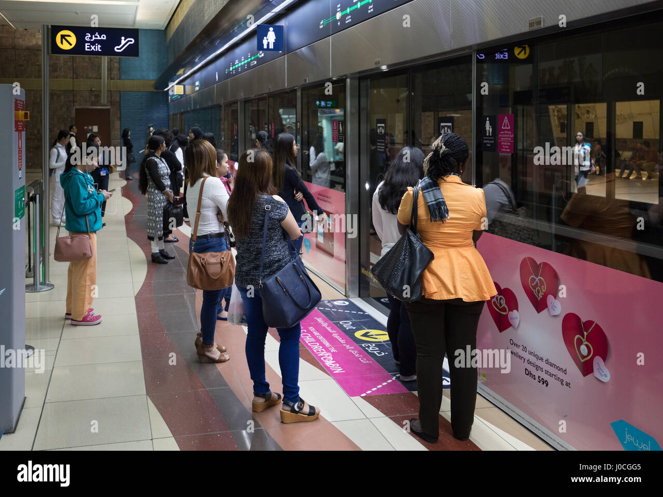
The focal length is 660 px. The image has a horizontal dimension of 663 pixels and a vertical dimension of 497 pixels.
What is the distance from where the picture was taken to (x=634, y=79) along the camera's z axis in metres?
2.75

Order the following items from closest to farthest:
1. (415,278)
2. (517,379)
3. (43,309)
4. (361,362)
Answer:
(415,278) < (517,379) < (361,362) < (43,309)

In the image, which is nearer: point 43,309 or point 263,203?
point 263,203

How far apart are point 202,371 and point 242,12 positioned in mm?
5537

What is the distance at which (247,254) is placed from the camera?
3469mm

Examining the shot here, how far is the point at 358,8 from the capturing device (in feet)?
19.0

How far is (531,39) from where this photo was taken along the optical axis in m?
3.47

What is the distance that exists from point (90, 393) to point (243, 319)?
5.38ft

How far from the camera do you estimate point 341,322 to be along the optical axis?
5618mm

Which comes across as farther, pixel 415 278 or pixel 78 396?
pixel 78 396

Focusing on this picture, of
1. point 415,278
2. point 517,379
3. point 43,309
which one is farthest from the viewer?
point 43,309

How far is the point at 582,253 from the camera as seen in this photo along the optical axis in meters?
3.11

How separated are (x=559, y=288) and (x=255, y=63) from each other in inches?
308

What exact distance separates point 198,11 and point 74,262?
747cm

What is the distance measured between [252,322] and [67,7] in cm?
604

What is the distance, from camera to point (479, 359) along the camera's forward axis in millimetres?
4058

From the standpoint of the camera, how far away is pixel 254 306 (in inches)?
139

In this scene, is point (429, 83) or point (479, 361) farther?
point (429, 83)

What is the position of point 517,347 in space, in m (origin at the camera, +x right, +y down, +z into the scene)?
(1.03, 0.55, 3.69)

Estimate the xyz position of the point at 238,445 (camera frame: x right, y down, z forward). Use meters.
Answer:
(-0.46, 0.98, 3.31)

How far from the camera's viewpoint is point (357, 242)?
6.54m

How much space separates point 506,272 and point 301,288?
3.93 feet

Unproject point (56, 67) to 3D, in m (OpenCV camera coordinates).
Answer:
(-9.96, -6.56, 23.96)
